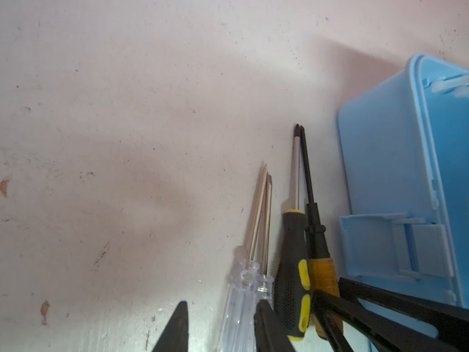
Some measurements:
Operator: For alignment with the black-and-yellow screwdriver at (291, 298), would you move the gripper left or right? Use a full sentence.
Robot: The black-and-yellow screwdriver at (291, 298) lies to the gripper's right.
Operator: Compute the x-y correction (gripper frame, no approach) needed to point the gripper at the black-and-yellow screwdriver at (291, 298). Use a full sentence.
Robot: The sideways and vertical offset from the gripper's axis to the black-and-yellow screwdriver at (291, 298) is 5.2 centimeters right and 5.1 centimeters down.
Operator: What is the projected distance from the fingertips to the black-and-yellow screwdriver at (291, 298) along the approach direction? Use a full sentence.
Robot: The forward offset of the black-and-yellow screwdriver at (291, 298) from the gripper's fingertips along the gripper's pointing direction is 4.9 centimeters.
